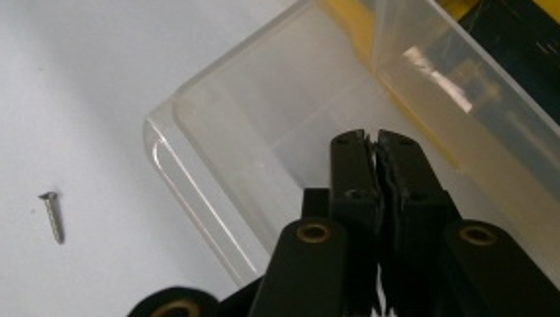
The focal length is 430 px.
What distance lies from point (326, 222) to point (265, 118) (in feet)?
0.460

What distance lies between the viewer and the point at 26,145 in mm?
225

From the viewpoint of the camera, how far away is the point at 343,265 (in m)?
0.064

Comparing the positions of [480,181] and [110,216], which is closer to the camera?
[480,181]

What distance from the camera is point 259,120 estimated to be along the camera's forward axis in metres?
0.210

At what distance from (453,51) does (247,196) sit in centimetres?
12.0

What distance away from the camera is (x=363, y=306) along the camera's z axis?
7.8 cm

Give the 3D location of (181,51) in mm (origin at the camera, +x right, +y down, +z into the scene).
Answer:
(-50, -55, 224)

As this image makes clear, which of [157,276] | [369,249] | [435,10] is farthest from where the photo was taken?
[157,276]

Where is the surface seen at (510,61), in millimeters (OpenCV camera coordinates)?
(104, -44, 180)

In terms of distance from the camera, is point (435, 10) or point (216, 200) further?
point (216, 200)

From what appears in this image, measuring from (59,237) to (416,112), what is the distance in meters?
0.173

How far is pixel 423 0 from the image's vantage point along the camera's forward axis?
106 millimetres

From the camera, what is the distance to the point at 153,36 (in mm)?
228

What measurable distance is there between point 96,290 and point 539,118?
193 millimetres

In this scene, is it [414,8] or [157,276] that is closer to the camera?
[414,8]

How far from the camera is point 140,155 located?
216 millimetres

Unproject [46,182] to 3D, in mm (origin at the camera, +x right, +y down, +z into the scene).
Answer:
(-112, 11, 219)

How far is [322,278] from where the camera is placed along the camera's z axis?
6.1cm

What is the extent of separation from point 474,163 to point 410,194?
10.4 cm

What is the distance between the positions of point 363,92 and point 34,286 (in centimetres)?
17.6

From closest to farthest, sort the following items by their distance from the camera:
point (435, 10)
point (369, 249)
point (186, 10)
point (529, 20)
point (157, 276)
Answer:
point (369, 249) → point (435, 10) → point (529, 20) → point (157, 276) → point (186, 10)

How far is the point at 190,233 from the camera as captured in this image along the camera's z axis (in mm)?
204
